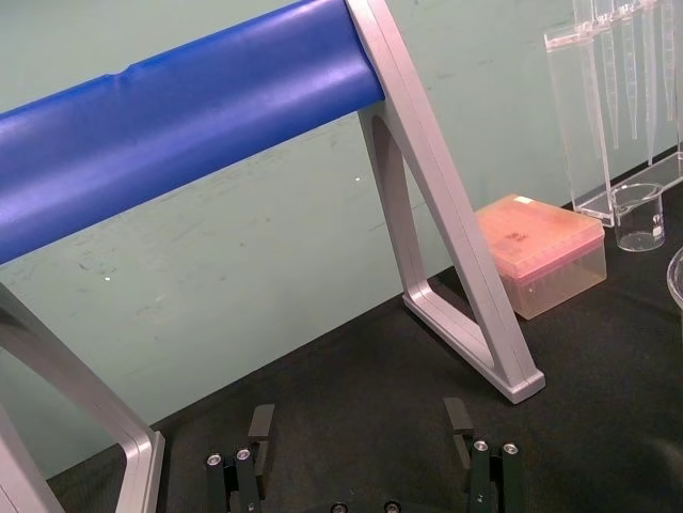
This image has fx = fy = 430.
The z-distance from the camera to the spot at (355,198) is 64.6 cm.
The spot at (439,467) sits 24.3 cm from the camera.
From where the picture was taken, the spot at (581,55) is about 27.9 cm away.
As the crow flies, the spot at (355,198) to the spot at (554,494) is 49.5 cm.
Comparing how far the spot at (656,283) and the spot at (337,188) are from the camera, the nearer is the spot at (656,283).
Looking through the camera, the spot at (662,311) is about 26.5 cm away.
